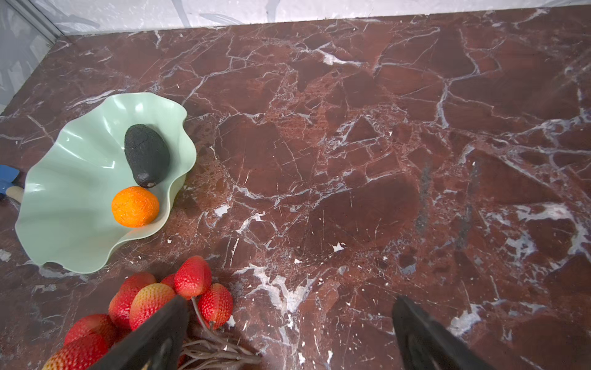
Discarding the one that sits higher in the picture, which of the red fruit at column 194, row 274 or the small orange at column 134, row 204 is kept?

the red fruit

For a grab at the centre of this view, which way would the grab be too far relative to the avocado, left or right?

right

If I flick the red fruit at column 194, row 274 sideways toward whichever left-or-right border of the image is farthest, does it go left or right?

right

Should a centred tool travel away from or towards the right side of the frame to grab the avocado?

away from

